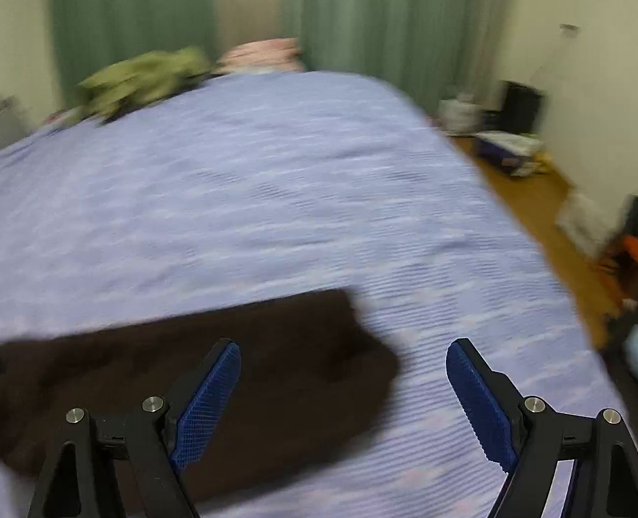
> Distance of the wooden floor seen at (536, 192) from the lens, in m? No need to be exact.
about 1.5 meters
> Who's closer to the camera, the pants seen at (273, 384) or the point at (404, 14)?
the pants seen at (273, 384)
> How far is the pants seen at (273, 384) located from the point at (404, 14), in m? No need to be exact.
about 2.2 meters
